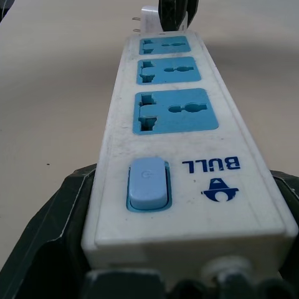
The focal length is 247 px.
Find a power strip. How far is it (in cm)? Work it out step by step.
Position in the image: (180, 130)
Endpoints: (103, 141), (271, 176)
Span in pixels = √((271 − 103)² + (176 − 141)²) = 172 px
Physical span ≈ 5.5 cm
Depth = focal length × physical span ÷ span in pixels = 247 × 5.5 ÷ 172 = 7.9 cm
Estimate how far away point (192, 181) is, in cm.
6.9
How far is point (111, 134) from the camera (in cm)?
8.9
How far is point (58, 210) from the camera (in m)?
0.061
